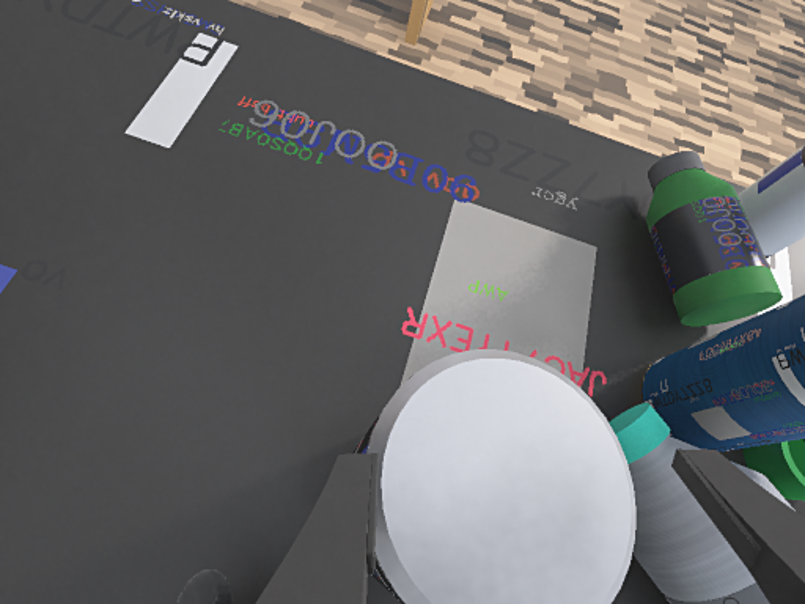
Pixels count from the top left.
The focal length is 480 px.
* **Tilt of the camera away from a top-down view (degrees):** 26
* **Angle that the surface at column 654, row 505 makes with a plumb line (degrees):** 22
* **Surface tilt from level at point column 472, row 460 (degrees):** 0
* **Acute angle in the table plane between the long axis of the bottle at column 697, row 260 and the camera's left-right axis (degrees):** 84
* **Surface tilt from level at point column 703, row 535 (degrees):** 48
